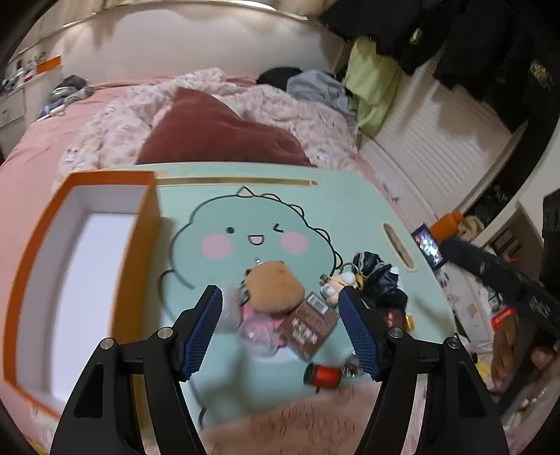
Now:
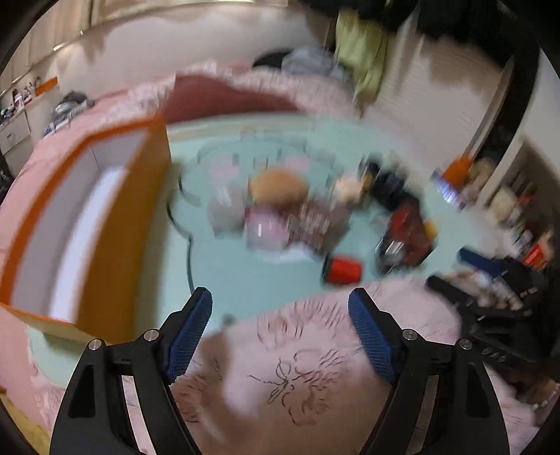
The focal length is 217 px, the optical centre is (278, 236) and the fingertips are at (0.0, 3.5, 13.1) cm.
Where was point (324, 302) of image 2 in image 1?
[305, 408]
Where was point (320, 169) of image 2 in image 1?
[317, 245]
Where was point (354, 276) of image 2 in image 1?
[333, 380]
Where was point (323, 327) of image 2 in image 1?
[303, 428]
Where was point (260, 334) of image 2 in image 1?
[253, 432]
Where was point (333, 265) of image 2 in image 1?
[316, 371]
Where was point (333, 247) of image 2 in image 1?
[318, 348]
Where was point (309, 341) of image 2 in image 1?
[291, 439]
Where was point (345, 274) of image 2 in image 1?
[326, 379]
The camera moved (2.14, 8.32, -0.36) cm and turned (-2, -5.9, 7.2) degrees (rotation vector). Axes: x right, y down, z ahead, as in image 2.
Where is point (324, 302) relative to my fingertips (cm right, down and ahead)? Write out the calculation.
Same point in image 1: (305, 408)
Lens distortion: too large to triangulate
Depth ≈ 13.4 cm
Right of the camera ≈ 3.0 cm
Down from the camera ≈ 4.3 cm
From the fingertips = (right, down, depth) - fingertips = (3.0, 4.3, 13.4) - (0.0, 3.5, 13.1) = (3.0, 0.8, 0.3) cm
Between the fingers? maybe
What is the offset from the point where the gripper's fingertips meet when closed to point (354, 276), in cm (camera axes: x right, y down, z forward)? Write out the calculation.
Same point in image 1: (333, 380)
Lens distortion: too large to triangulate
Depth ≈ 15.1 cm
Right of the camera ≈ 5.6 cm
Down from the camera ≈ 2.9 cm
From the fingertips = (right, down, depth) - fingertips = (5.6, 2.9, 15.1) - (0.0, 3.5, 13.1) = (5.6, -0.6, 2.0) cm
Between the fingers? no
